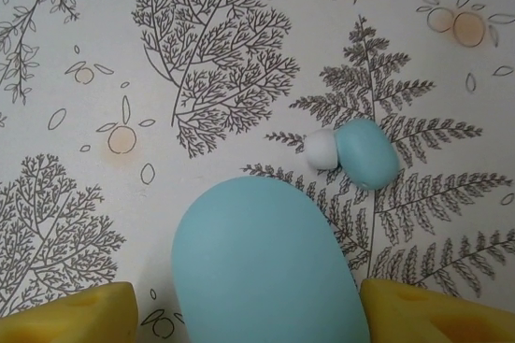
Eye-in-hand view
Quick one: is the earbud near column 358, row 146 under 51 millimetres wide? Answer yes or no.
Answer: Yes
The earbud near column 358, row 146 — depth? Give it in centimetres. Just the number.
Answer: 10.3
